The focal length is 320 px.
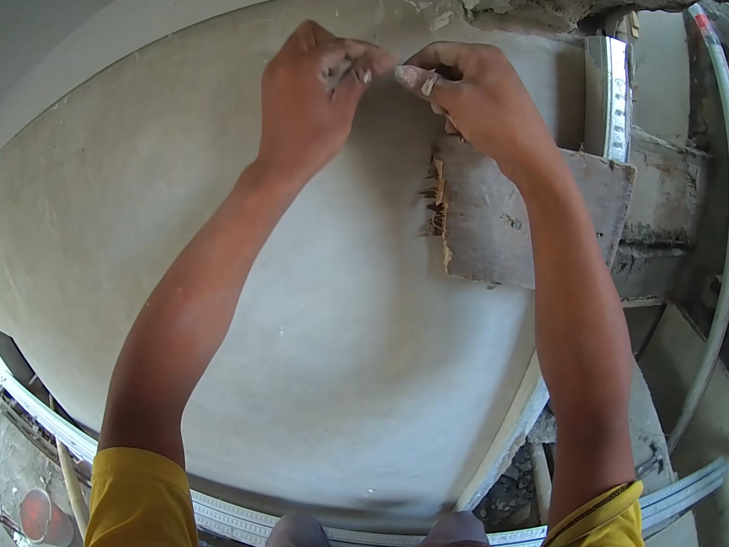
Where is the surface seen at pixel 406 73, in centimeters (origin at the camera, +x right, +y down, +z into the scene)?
(3.2, -14.5, 20.1)

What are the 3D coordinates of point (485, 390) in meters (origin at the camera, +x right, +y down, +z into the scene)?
(0.182, 0.173, 0.434)

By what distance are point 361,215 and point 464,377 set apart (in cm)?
27.0

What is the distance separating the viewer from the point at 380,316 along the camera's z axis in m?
0.38

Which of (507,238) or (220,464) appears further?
(220,464)

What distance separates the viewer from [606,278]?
18.7 centimetres

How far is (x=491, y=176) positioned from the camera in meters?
0.26

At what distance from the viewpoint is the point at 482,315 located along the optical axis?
363 mm

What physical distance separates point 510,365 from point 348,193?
32.1 cm

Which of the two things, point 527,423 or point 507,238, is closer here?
point 507,238

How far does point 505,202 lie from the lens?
27.2 centimetres

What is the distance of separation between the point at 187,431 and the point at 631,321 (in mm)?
1938

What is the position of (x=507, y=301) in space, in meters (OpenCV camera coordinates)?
(0.168, 0.032, 0.350)

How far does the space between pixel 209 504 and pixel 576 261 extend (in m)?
1.07

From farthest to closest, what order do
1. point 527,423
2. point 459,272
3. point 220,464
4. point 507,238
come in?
point 220,464
point 527,423
point 459,272
point 507,238

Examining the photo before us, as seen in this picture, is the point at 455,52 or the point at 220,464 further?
the point at 220,464

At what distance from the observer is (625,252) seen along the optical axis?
41.16 inches

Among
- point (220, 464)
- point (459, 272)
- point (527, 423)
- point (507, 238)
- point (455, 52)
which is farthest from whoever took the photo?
point (220, 464)

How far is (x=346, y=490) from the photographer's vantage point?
27.56 inches

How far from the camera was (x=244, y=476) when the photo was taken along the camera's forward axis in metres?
0.73

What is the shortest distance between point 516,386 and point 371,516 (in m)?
0.77

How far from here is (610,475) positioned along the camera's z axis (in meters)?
0.15

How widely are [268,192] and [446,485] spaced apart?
768mm
